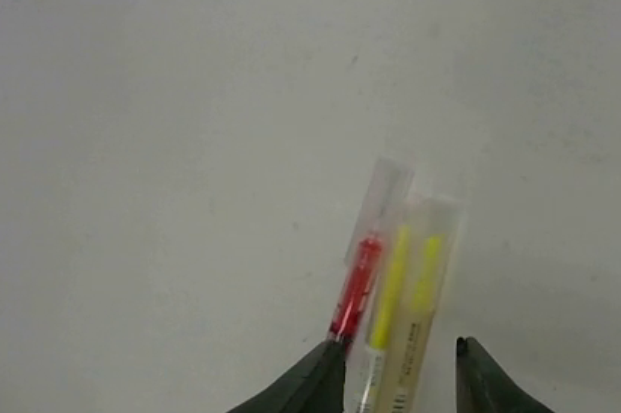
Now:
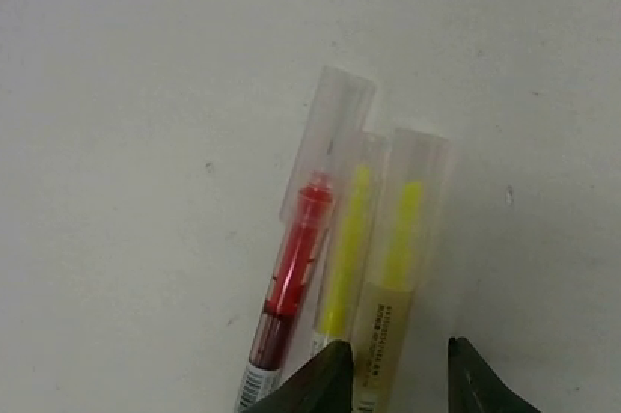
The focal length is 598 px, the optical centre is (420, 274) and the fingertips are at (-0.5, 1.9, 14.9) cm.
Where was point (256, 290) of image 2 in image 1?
[325, 315]
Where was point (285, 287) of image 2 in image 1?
[347, 313]
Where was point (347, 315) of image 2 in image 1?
[390, 332]
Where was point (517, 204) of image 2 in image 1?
[512, 252]
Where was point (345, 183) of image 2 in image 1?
[391, 237]
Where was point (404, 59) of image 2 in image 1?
[435, 152]
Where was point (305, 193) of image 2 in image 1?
[363, 245]
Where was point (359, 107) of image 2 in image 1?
[403, 185]
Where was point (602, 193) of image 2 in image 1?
[575, 245]
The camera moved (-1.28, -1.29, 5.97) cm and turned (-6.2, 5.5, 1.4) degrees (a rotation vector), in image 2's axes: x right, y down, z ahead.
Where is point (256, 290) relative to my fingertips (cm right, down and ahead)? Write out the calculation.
Same point in image 1: (325, 315)
Lens distortion: small
Without the rotation = (325, 315) rotated by (6.2, -5.5, -1.4) degrees = (265, 253)
Parallax in y = 253 − 290 = -37 px
Pixels from centre = 253 − 274 = -21 px
Depth = (focal length × move down − pixels from centre × move ahead) ÷ parallax = (598 × (-1.29) − (-21) × 5.97) ÷ (-37) = (-771.42 − (-125.37)) ÷ (-37) = -646.05 ÷ (-37) = 17.5 cm
Right of the camera = (x − centre x) × depth ÷ focal length = (256 − 420) × 17.5 ÷ 598 = -4.8 cm
Down from the camera = (y − centre y) × depth ÷ focal length = (290 − 274) × 17.5 ÷ 598 = 0.5 cm
Offset = (right, down, depth) − fingertips = (-4.8, 0.5, 17.5) − (-0.5, 1.9, 14.9) = (-4.3, -1.4, 2.6) cm
Would closing now pinch that exact spot? no
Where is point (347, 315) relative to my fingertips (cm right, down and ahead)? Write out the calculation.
Same point in image 1: (390, 332)
Lens distortion: small
Without the rotation = (390, 332) rotated by (6.2, -5.5, -1.4) degrees = (333, 269)
Parallax in y = 269 − 315 = -46 px
Pixels from centre = 269 − 274 = -5 px
Depth = (focal length × move down − pixels from centre × move ahead) ÷ parallax = (598 × (-1.29) − (-5) × 5.97) ÷ (-46) = (-771.42 − (-29.85)) ÷ (-46) = -741.57 ÷ (-46) = 16.1 cm
Right of the camera = (x − centre x) × depth ÷ focal length = (347 − 420) × 16.1 ÷ 598 = -2.0 cm
Down from the camera = (y − centre y) × depth ÷ focal length = (315 − 274) × 16.1 ÷ 598 = 1.1 cm
Offset = (right, down, depth) − fingertips = (-2.0, 1.1, 16.1) − (-0.5, 1.9, 14.9) = (-1.5, -0.8, 1.2) cm
Would closing now pinch that exact spot? maybe
